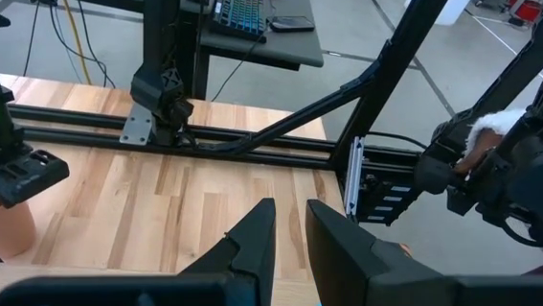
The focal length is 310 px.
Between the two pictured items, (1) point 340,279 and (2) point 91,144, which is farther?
(2) point 91,144

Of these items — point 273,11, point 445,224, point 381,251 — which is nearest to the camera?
point 381,251

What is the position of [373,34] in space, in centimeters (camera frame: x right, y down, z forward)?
(101.9, -118.2, 312.0)

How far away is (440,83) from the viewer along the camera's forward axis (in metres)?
2.75

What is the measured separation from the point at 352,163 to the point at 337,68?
2.03 metres

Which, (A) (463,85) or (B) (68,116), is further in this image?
(A) (463,85)

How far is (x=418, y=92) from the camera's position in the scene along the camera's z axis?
2.55 m

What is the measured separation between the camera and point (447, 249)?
5.310 feet

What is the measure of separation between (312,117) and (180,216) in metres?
0.29

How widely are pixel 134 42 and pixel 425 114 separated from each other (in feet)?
7.22

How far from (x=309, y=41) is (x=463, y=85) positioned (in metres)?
2.40

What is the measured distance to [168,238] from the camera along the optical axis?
1.630 feet

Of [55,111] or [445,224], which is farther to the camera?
[445,224]

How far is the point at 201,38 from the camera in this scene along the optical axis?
89.8cm

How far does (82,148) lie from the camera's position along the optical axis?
1.896ft

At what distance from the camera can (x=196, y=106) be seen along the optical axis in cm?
73.8

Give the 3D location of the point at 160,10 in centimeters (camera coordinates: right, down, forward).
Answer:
(-15.4, -19.8, 42.6)

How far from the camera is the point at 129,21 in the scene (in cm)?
239.1

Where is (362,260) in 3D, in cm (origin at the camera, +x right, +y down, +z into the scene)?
(1.9, 2.2, 6.4)

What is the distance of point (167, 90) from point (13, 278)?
313 millimetres

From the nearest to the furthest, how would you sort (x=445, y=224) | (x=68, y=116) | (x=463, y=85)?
(x=68, y=116) → (x=445, y=224) → (x=463, y=85)

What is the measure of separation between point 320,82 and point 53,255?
81.75 inches

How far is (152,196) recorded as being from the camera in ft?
1.78
